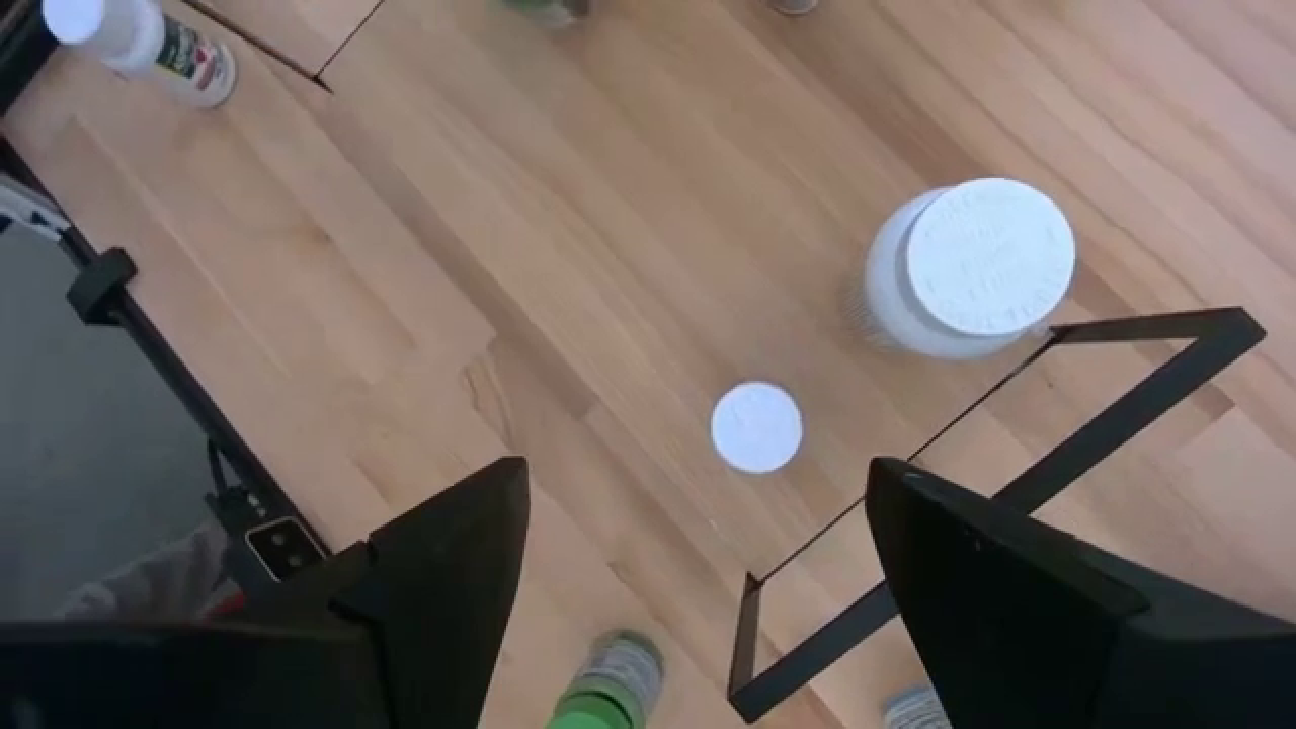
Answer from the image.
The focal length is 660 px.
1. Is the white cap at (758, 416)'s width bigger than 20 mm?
Yep.
